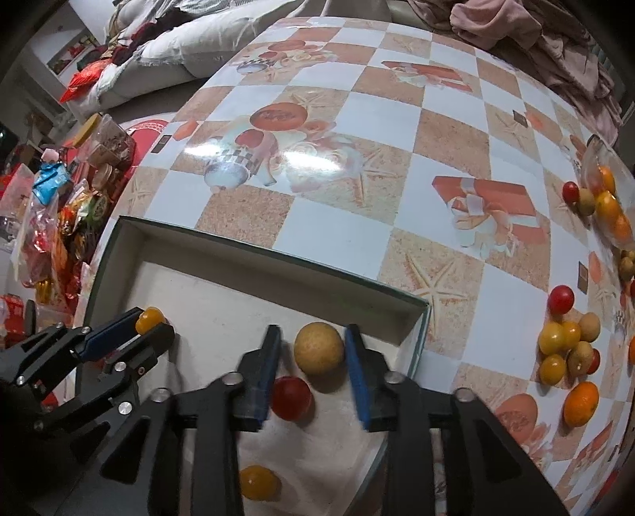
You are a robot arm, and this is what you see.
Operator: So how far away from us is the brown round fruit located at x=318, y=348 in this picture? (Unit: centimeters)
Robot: ~10.6 cm.
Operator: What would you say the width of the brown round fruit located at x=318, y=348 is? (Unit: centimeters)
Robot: ~2.4 cm.
